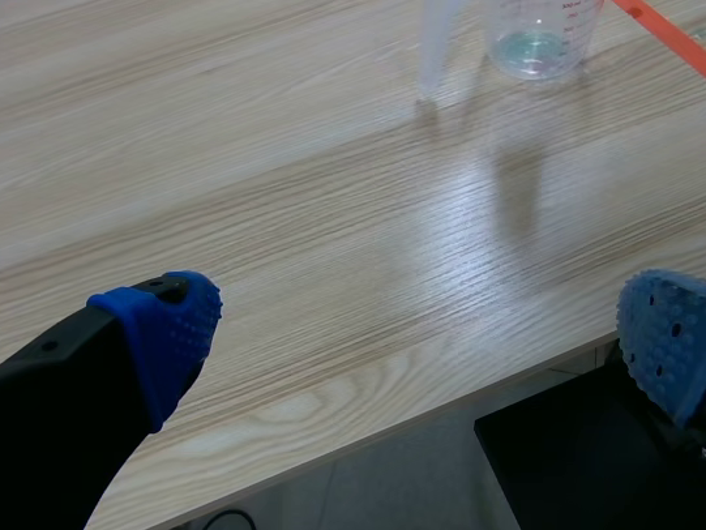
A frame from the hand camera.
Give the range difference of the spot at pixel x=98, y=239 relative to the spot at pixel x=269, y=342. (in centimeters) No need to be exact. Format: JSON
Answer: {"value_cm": 6}
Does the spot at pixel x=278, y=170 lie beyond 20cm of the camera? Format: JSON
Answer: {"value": true}
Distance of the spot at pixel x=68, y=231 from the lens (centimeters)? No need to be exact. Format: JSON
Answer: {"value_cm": 37}
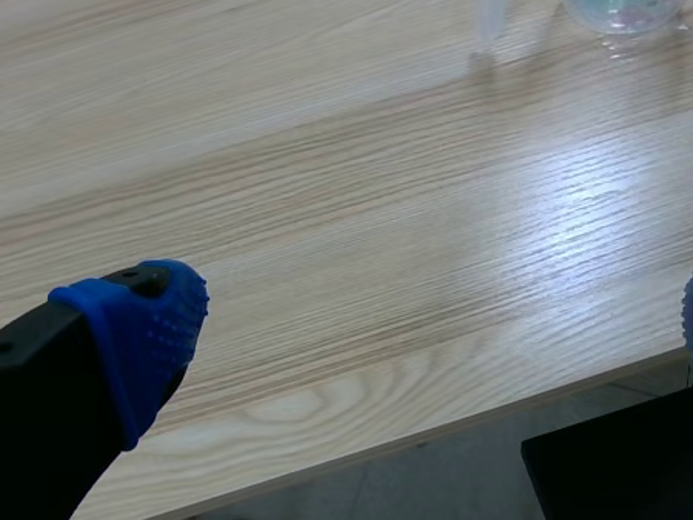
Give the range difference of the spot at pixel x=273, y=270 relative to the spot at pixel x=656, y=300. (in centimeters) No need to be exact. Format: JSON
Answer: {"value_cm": 6}
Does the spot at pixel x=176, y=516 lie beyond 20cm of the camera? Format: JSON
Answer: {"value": true}
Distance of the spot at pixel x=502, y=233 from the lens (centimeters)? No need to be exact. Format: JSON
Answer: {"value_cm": 30}
